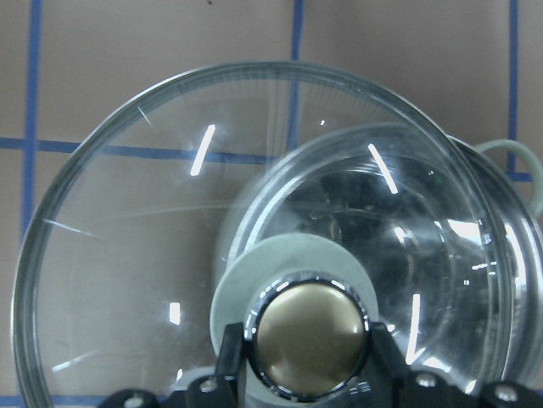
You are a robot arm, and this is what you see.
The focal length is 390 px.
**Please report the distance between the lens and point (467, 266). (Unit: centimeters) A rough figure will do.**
Approximately 22 centimeters

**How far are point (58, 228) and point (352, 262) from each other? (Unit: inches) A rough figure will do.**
Approximately 6 inches

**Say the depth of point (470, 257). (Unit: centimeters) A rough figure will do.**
Approximately 22 centimeters

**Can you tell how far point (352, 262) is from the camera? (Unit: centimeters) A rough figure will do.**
Approximately 17 centimeters

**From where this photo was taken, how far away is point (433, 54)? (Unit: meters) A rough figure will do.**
Approximately 0.41 meters

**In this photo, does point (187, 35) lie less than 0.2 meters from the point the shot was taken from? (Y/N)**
N

